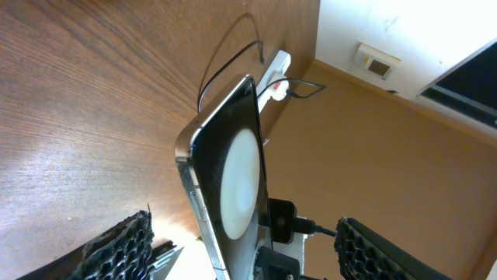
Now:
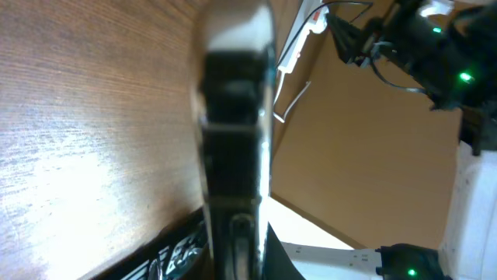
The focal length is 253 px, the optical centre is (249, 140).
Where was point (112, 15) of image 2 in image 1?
[52, 62]
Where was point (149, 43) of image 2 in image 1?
[91, 91]
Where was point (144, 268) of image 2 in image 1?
out of view
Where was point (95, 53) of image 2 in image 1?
[20, 94]
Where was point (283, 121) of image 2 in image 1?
hidden
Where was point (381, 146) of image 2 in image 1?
[327, 212]
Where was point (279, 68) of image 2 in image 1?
hidden
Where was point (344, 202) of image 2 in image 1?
hidden
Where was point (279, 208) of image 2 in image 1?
hidden
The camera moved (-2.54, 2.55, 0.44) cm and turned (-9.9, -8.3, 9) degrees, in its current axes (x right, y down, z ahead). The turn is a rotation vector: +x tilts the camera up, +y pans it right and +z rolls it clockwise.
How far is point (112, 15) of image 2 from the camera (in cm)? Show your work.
Same point in image 1: (52, 62)
Lens distortion: small
With the camera's turn undone = (52, 62) rotated by (9.9, 8.3, -9) degrees = (84, 50)
Disparity in y = 50 − 15 = 35 px
Pixels from centre = 50 − 140 = -90 px
Depth = (focal length × move down − pixels from centre × move ahead) / disparity = (253 × 2.55 − (-90) × 0.44) / 35 = (645.15 − (-39.6)) / 35 = 684.75 / 35 = 19.6 cm
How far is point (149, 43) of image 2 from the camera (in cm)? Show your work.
Same point in image 1: (91, 91)
Lens distortion: small
With the camera's turn undone = (91, 91) rotated by (9.9, 8.3, -9) degrees = (124, 72)
Disparity in y = 72 − 43 = 29 px
Pixels from centre = 72 − 140 = -68 px
Depth = (focal length × move down − pixels from centre × move ahead) / disparity = (253 × 2.55 − (-68) × 0.44) / 29 = (645.15 − (-29.92)) / 29 = 675.07 / 29 = 23.3 cm
